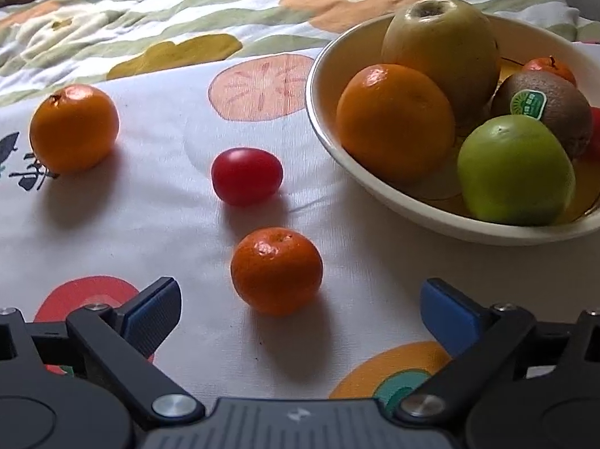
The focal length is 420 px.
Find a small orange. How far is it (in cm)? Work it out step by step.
Pixel: (275, 270)
Opposite edges: (254, 231), (298, 310)
Size in pixels = √((298 - 254)² + (310 - 231)²) = 90 px
Physical size ≈ 3.7 cm
Depth = focal length × physical size / size in pixels = 420 × 3.7 / 90 = 17.3 cm
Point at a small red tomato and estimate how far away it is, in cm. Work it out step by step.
Pixel: (247, 176)
Opposite edges: (211, 177), (283, 177)
Size in pixels = 283 - 211 = 72 px
Physical size ≈ 3.6 cm
Depth = focal length × physical size / size in pixels = 420 × 3.6 / 72 = 21.0 cm
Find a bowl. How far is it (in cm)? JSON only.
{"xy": [405, 204], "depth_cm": 16.2}
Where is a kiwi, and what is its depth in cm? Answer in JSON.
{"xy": [544, 113], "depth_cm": 17.6}
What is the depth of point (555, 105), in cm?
17.5
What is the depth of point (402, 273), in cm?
18.0
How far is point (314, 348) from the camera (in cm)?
16.2
